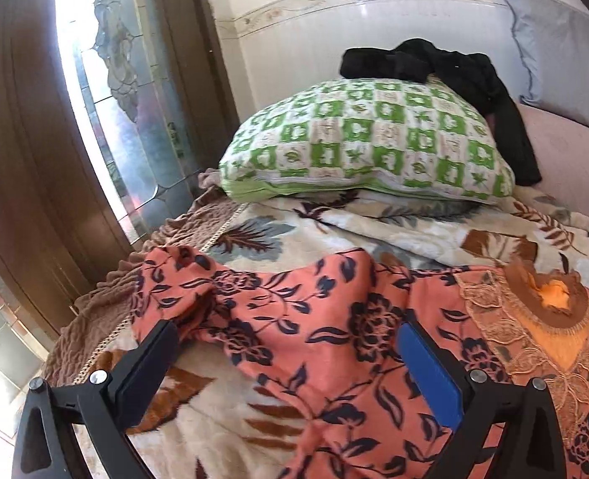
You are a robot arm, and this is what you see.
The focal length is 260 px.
Input: So how far away from us is point <266, 408> in this picture?
Output: 6.9 in
Input: Does point <251, 284> lie beyond 9 in of the camera?
Output: yes
Input: Depth reading at point <259, 282>?
Output: 12.0 in
